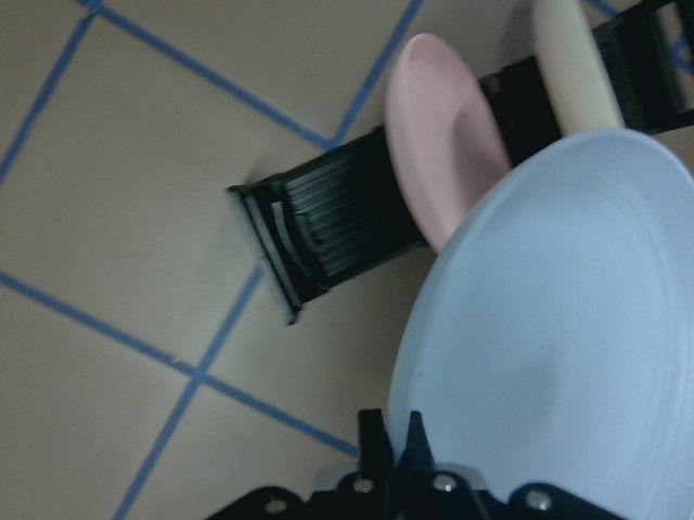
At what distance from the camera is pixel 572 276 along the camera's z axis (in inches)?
8.66

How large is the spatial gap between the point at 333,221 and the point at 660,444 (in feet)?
0.823

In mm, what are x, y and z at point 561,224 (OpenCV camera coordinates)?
(88, -15, 208)

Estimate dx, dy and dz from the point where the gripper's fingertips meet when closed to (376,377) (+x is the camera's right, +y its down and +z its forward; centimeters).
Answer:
(1.4, 5.5, 32.9)

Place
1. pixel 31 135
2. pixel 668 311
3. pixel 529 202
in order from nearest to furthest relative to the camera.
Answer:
pixel 529 202, pixel 668 311, pixel 31 135

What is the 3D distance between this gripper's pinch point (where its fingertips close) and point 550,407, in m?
0.101

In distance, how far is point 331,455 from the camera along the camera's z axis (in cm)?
48.2

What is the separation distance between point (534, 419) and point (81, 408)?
36.2 centimetres

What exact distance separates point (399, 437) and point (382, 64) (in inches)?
15.83

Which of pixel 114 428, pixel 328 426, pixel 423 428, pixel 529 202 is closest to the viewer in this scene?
pixel 423 428

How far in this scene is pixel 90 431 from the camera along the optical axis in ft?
1.367

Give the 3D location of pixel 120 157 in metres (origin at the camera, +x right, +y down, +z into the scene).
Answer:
(-0.187, -0.085, 0.410)

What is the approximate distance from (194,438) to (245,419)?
46 mm

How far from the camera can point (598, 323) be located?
0.762 ft

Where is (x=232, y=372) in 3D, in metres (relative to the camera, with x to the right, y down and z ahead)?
(-0.104, 0.098, 0.447)

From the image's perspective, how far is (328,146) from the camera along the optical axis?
1.497 ft

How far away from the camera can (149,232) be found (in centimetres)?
41.9

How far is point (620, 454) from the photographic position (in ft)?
0.780

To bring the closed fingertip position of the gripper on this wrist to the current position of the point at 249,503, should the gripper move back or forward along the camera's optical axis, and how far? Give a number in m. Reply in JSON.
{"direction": "back", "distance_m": 0.054}

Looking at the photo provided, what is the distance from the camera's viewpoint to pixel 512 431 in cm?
21.3

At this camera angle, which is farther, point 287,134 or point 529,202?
point 287,134

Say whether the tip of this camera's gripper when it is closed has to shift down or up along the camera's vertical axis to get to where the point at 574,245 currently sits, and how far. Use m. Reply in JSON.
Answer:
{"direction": "up", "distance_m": 0.065}

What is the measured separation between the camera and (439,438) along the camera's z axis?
7.47 inches

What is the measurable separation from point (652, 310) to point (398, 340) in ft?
0.908

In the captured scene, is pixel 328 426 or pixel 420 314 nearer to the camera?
pixel 420 314

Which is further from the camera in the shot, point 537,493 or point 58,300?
point 58,300

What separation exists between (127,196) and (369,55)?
248 mm
